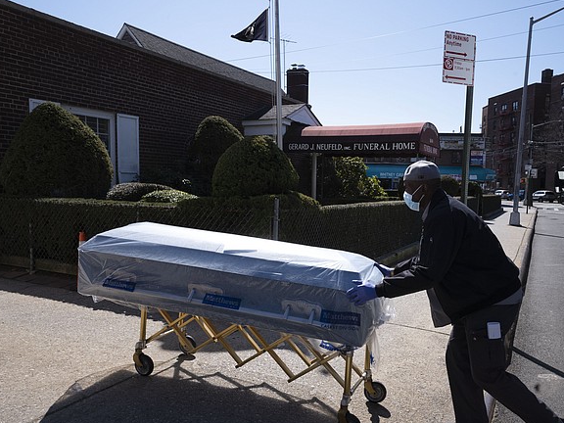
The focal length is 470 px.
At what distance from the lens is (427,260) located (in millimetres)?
2656

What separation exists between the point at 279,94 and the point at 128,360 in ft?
25.2

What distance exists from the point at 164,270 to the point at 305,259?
102 centimetres

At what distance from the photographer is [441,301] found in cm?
282

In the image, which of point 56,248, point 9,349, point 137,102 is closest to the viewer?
point 9,349

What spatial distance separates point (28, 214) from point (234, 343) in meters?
4.64

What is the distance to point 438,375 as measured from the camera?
4057mm

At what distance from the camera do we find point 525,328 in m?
5.83

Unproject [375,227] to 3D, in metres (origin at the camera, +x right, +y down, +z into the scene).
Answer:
(1.85, 0.32, 9.17)

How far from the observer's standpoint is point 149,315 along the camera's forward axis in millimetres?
5636

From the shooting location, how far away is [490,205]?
2703 centimetres

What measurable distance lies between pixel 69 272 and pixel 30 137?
8.44 ft

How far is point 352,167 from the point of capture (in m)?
17.8

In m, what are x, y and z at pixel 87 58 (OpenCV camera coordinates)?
(-4.25, -3.36, 10.79)

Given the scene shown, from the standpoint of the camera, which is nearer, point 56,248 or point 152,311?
point 152,311

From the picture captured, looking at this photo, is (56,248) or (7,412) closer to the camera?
(7,412)

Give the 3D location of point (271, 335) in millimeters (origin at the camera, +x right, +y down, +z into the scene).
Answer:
(-98, 1256, 4777)

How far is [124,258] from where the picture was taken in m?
3.54

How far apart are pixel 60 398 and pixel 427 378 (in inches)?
114

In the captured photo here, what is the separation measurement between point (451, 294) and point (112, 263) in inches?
95.7

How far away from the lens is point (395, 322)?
18.4 ft

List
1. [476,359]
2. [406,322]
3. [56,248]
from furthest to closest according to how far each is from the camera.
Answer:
[56,248]
[406,322]
[476,359]

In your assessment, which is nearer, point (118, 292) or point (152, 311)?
point (118, 292)
